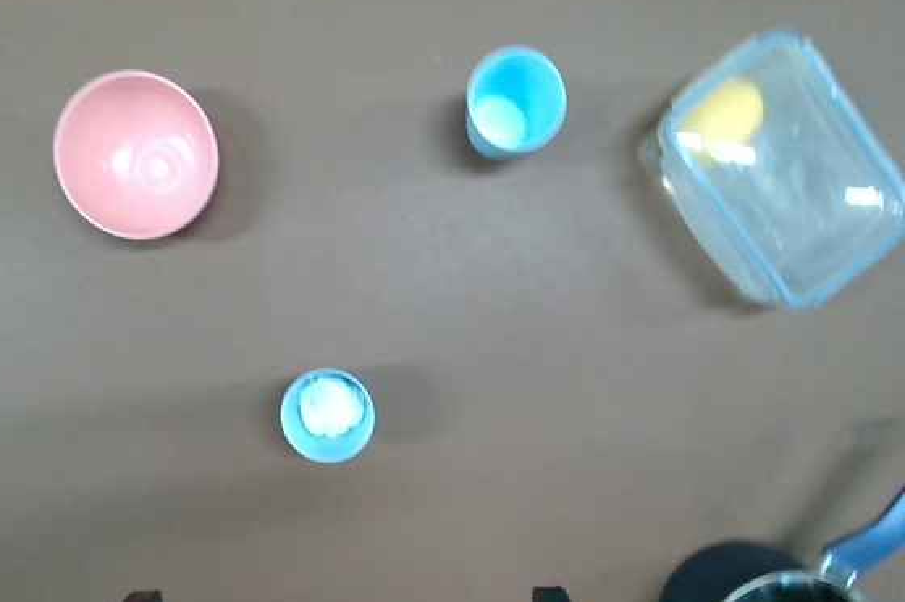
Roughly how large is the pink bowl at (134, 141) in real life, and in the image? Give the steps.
Real size ≈ 13.4 cm
Edges: (75, 94), (196, 215)
Apparent size = sqrt((196 - 75)^2 + (215 - 94)^2) = 171 px
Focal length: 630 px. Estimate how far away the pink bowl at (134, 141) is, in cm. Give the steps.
Distance = focal length * real size / apparent size = 630 * 13.4 / 171 = 49.4 cm
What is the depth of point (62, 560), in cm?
60.6
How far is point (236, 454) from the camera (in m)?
0.597
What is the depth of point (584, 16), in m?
0.554
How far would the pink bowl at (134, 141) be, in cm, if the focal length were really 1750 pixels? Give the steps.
Distance = focal length * real size / apparent size = 1750 * 13.4 / 171 = 137.1 cm
